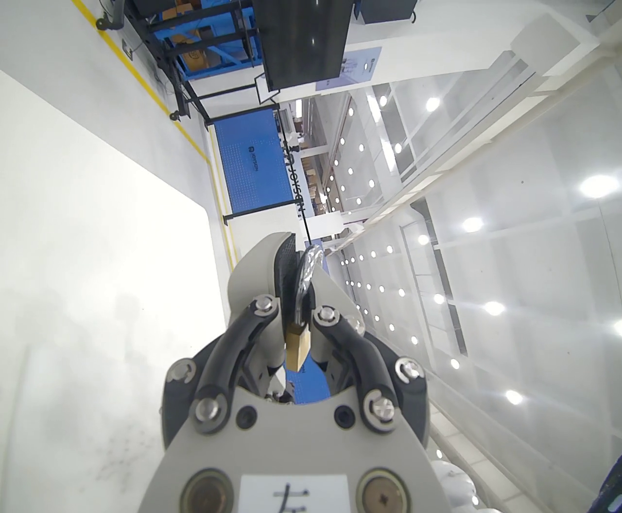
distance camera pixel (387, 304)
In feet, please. That's 27.8ft.
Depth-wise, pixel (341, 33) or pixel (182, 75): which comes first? Pixel (341, 33) is closer to the camera.
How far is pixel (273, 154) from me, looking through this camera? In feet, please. 11.5ft, roughly.
